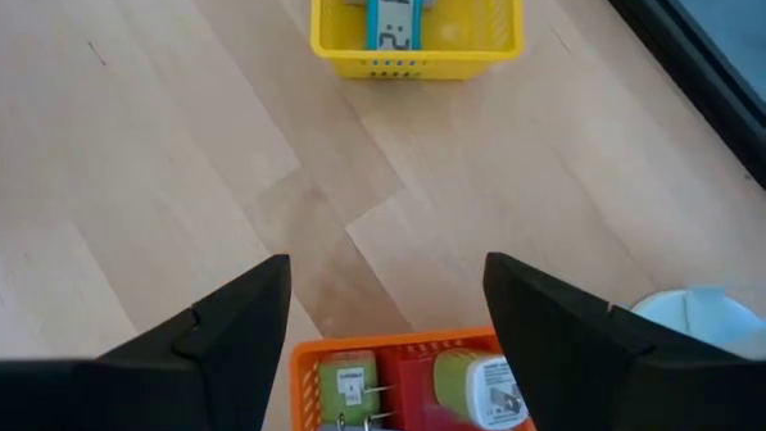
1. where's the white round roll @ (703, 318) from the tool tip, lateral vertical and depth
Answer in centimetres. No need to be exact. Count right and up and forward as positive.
[+19, -9, +11]
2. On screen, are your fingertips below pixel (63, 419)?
no
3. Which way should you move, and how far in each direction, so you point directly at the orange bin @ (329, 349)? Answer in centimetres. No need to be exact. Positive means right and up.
[-2, -8]
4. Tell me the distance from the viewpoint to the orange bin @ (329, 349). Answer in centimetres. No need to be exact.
20
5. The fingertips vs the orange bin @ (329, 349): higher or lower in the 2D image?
higher
